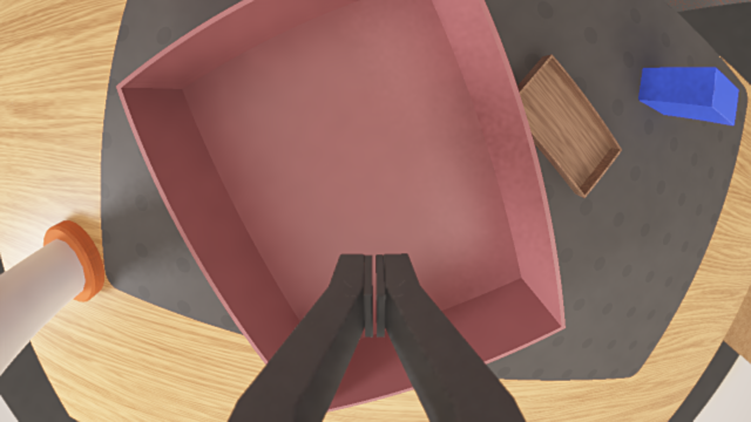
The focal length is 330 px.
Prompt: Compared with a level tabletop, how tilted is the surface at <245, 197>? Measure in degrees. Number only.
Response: 0

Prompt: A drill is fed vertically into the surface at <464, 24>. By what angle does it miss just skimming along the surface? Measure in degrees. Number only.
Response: 0

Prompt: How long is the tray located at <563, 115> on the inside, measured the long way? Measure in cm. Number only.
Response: 10.2

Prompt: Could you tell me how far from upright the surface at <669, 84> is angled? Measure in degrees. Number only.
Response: 0

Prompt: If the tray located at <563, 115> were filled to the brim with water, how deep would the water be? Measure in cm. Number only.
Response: 1.3

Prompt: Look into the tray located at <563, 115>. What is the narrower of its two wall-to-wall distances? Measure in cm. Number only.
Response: 5.4

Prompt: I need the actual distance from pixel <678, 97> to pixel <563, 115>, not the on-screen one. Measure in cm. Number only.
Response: 10.7

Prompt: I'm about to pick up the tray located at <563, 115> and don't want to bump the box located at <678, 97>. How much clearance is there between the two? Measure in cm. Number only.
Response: 5.6

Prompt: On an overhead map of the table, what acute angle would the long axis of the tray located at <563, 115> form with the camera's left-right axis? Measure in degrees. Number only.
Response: 40

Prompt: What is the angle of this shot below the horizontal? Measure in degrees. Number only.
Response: 72

